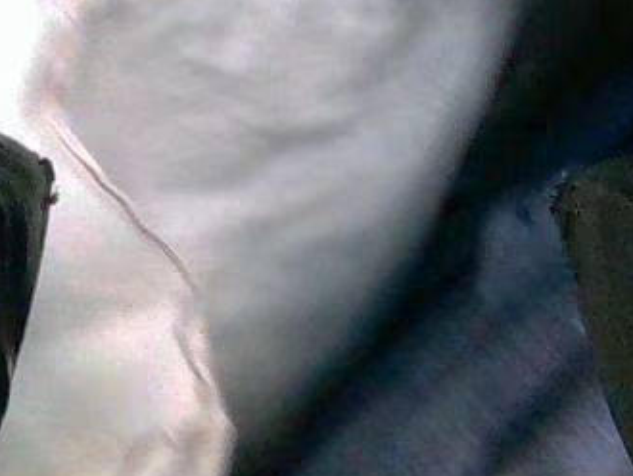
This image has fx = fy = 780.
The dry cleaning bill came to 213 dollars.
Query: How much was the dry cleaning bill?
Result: 213 dollars
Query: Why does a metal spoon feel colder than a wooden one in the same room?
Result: Metal conducts heat away from your hand faster than wood does.
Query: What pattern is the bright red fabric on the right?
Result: The fabric on the right isn't bright red; it is dark blue.
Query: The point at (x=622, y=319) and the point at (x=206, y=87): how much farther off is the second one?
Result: about 121 mm
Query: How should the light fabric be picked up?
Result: Pinch a raised fold gently and lift slowly so the cloth doesn't snag or slip.
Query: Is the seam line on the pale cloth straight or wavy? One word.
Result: Wavy
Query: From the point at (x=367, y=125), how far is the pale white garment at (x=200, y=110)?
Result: about 68 mm
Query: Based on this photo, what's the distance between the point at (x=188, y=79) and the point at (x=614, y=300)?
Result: about 141 mm
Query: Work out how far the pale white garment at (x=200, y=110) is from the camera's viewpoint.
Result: about 219 mm
